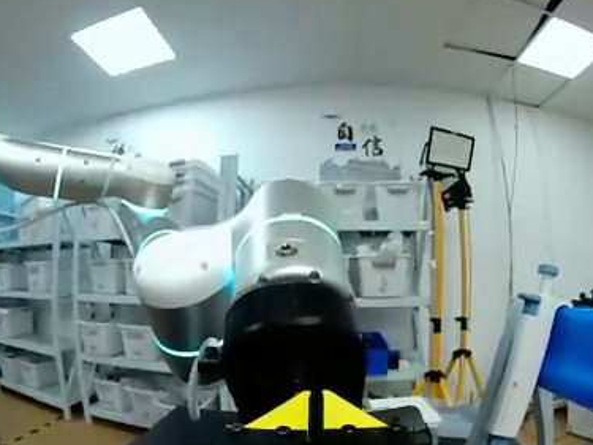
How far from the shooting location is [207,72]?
2384mm

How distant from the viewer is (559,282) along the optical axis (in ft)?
6.97

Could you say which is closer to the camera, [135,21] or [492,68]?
[135,21]

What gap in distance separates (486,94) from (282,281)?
9.921 feet

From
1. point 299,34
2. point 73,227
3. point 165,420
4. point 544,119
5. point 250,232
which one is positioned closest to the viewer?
point 250,232

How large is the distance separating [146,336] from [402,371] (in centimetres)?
154.9

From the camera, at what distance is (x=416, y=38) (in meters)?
1.94

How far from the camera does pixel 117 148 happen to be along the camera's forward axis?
8.914 feet

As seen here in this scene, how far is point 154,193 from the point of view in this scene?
0.61 m

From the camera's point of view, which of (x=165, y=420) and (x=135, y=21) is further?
(x=135, y=21)

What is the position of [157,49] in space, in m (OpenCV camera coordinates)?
(-0.975, -1.238, 1.978)

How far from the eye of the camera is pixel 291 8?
1749 millimetres

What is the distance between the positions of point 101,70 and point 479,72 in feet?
9.61

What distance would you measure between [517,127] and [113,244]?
3.59 meters

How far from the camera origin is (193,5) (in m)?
1.65

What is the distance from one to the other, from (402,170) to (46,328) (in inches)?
137.02

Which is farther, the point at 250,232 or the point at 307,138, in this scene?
the point at 307,138

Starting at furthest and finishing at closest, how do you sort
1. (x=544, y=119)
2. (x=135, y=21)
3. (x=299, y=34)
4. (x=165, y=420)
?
(x=544, y=119) > (x=299, y=34) > (x=135, y=21) > (x=165, y=420)

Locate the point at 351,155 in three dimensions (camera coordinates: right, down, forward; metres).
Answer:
(0.409, -0.508, 2.469)

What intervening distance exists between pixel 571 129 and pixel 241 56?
3.05 m

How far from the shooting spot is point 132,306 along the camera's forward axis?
2.36 m

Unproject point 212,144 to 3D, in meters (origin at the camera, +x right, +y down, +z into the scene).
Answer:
(-0.677, -0.639, 2.608)

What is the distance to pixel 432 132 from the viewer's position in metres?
1.56
